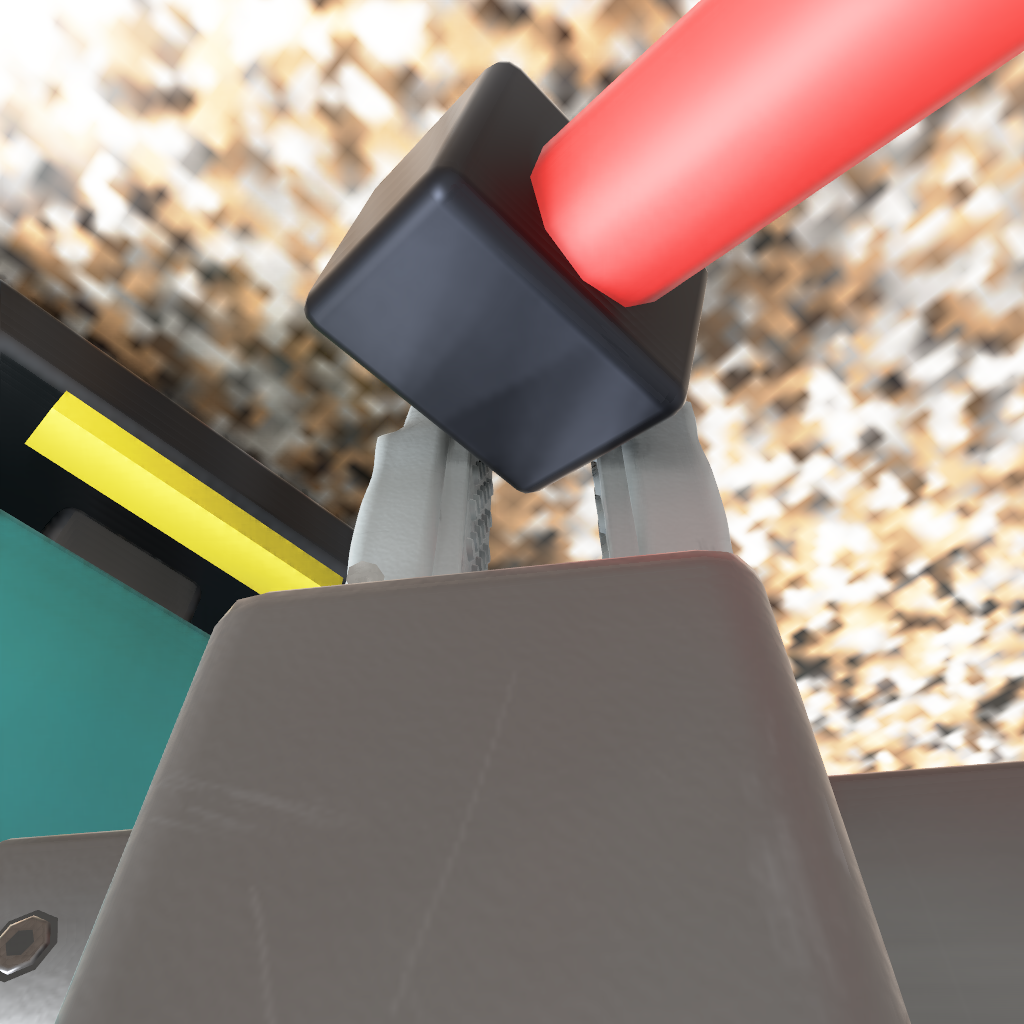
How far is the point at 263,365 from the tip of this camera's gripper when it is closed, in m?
0.050

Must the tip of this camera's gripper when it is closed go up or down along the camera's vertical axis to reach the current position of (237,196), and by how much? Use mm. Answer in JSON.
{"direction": "up", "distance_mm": 24}

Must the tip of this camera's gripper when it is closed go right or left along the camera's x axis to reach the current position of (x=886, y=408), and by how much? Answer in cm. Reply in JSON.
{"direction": "right", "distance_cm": 6.6}

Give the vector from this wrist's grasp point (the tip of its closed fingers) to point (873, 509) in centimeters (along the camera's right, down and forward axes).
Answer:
(6.9, 2.8, 2.0)

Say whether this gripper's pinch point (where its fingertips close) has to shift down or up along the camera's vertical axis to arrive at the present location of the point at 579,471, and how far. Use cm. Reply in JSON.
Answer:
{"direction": "down", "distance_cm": 2.0}

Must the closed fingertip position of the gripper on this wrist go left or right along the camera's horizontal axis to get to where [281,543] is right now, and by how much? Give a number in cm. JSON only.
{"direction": "left", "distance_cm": 4.1}

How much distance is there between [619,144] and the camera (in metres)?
0.092

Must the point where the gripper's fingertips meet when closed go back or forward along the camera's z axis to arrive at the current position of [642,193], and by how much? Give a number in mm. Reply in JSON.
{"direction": "back", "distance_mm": 74}

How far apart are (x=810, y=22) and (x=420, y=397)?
5.9cm

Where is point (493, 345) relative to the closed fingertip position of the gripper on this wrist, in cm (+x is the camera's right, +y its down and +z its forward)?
(-0.6, 0.9, -6.1)

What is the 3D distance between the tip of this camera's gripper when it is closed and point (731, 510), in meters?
0.053

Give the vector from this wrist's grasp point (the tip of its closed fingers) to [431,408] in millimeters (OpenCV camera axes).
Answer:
(-15, 15, -51)

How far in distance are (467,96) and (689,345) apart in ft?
0.128

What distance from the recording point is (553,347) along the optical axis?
10.3 cm

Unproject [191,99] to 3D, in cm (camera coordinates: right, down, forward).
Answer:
(-5.0, -6.4, 14.1)

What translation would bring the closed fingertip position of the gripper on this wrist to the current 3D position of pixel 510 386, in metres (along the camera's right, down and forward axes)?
(-0.005, 0.013, -0.057)

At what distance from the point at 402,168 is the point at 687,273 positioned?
0.126 ft

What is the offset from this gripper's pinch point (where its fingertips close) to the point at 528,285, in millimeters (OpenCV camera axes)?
(-3, 4, -68)

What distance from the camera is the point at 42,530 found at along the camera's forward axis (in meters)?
0.161

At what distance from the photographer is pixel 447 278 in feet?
0.327
